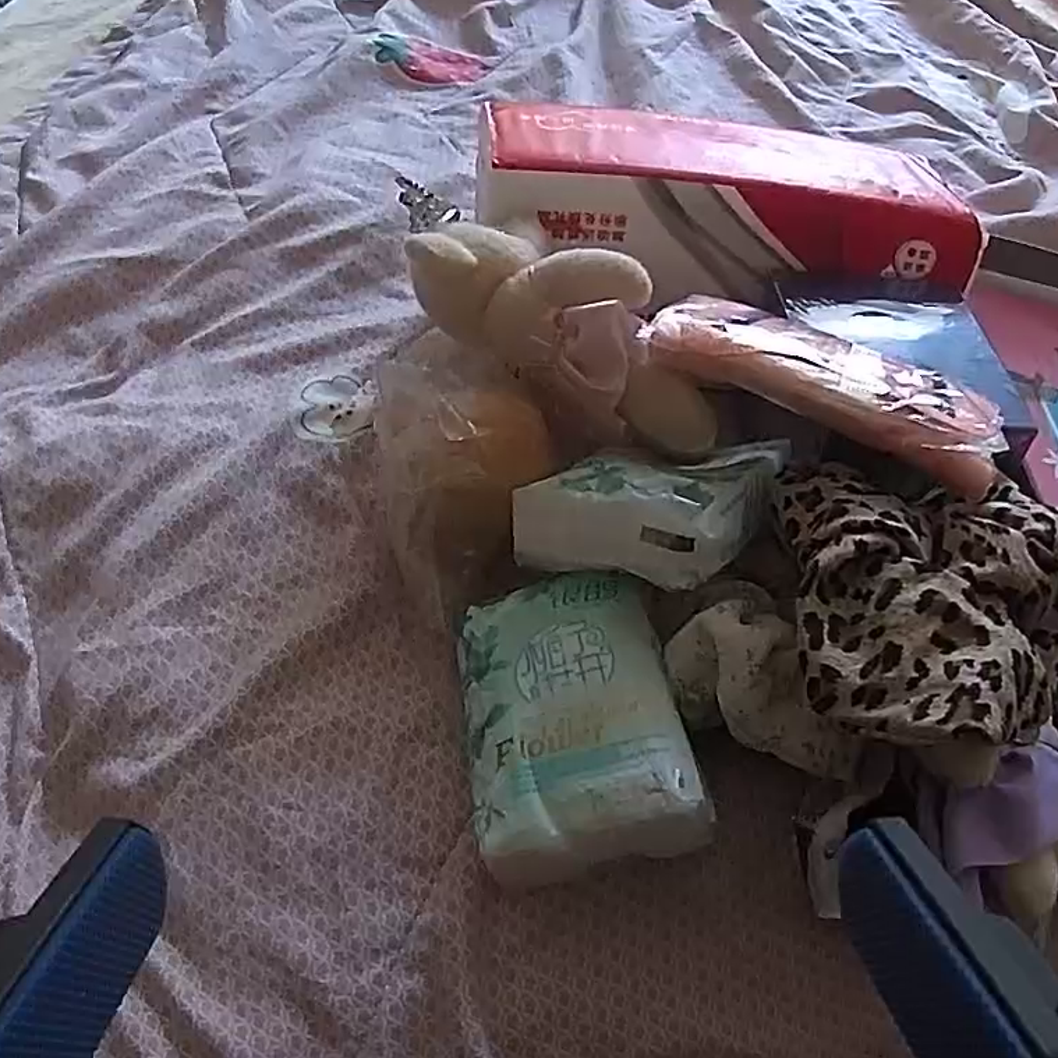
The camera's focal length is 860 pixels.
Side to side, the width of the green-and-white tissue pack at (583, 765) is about 0.050 m.
